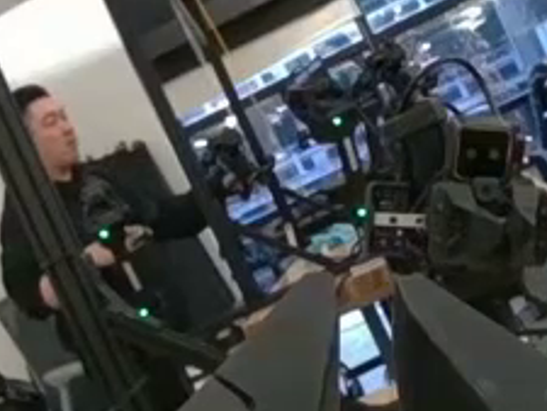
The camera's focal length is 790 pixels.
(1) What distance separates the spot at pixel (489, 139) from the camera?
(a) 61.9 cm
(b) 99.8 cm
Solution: (a) 61.9 cm
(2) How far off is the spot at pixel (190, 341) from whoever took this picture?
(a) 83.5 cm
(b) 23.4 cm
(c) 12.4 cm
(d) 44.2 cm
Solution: (a) 83.5 cm
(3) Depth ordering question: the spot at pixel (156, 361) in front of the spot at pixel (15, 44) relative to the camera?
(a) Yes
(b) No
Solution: (a) Yes
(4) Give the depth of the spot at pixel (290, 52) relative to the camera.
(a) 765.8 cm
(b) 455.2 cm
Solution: (b) 455.2 cm
